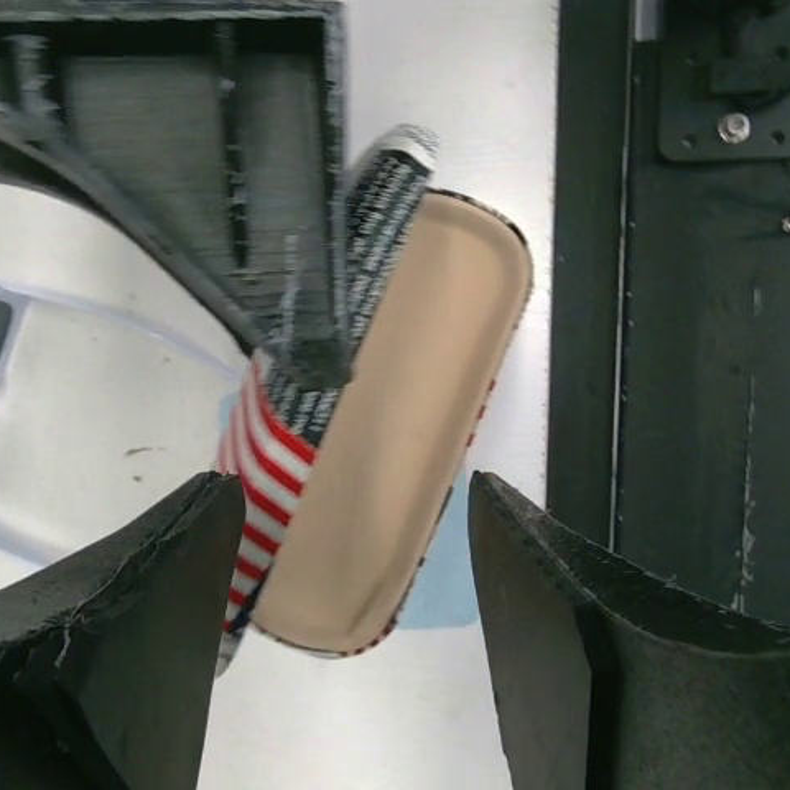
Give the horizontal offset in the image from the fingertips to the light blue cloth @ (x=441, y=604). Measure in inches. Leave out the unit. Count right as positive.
1.7
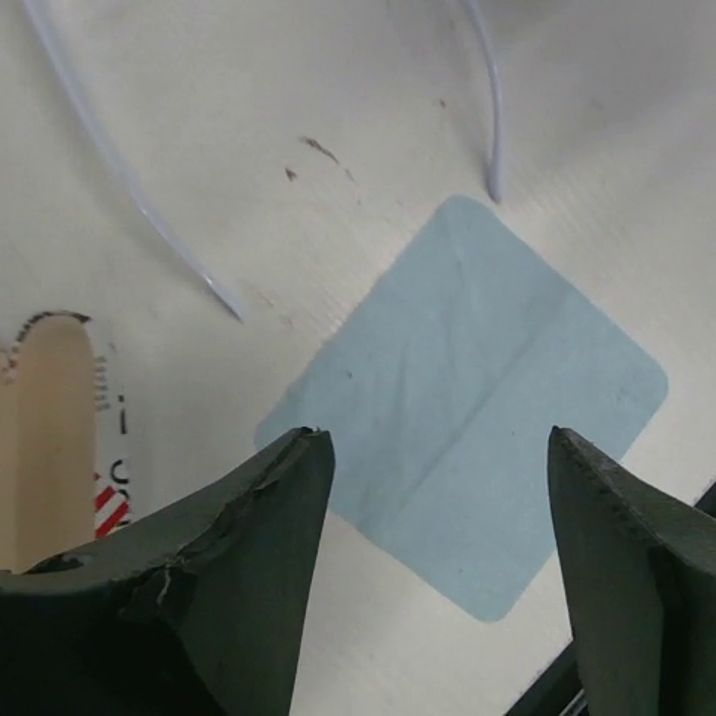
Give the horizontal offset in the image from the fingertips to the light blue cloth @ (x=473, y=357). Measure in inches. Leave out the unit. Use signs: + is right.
0.5
